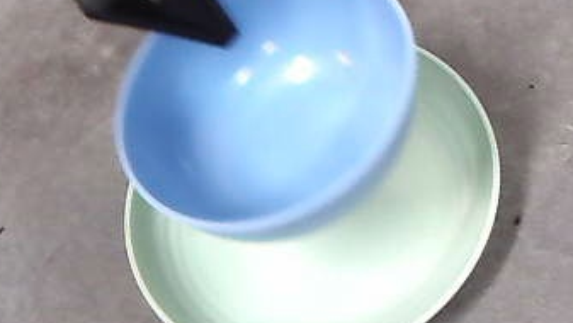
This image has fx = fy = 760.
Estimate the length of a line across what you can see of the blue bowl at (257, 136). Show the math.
Real size ≈ 13.7 cm
Edges: (148, 200), (398, 3)
Apparent size = √((398 - 148)² + (200 - 3)²) = 318 px
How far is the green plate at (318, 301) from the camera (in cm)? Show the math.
Real size ≈ 18.7 cm
Edges: (160, 315), (498, 153)
Apparent size = √((498 - 160)² + (315 - 153)²) = 375 px
Depth = focal length × real size / apparent size = 760 × 18.7 / 375 = 37.9 cm
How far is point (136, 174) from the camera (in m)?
0.34
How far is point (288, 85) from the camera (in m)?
0.38
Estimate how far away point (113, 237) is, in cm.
44.1
